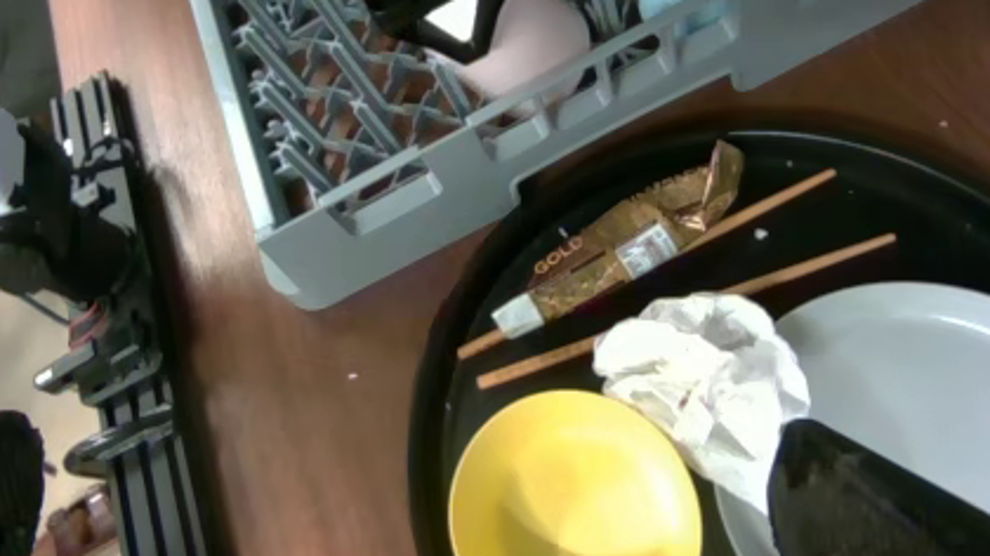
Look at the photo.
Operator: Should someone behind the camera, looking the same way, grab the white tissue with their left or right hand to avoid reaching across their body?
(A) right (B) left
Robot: (A)
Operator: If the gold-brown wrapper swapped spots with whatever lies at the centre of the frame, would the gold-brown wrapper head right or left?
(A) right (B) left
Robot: (B)
